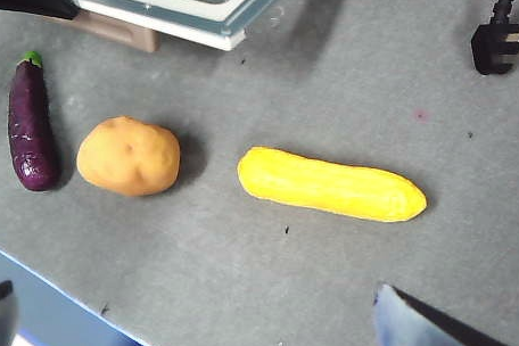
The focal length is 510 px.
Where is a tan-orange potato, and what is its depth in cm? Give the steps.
Pixel: (128, 155)
Edge pixels: (82, 142), (177, 171)
Apparent size = √((177 - 82)² + (171 - 142)²) = 99 px
Physical size ≈ 8.5 cm
Depth = focal length · physical size / apparent size = 510 · 8.5 / 99 = 43.8 cm
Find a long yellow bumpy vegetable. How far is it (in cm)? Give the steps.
Pixel: (331, 183)
Edge pixels: (236, 168), (427, 205)
Apparent size = √((427 - 236)² + (205 - 168)²) = 195 px
Physical size ≈ 13.6 cm
Depth = focal length · physical size / apparent size = 510 · 13.6 / 195 = 35.6 cm
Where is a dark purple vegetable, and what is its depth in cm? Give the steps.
Pixel: (33, 128)
Edge pixels: (8, 126), (49, 119)
Apparent size = √((49 - 8)² + (126 - 119)²) = 42 px
Physical size ≈ 3.8 cm
Depth = focal length · physical size / apparent size = 510 · 3.8 / 42 = 46.1 cm
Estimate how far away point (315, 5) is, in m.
0.454
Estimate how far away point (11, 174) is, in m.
0.505
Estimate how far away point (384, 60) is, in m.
0.414
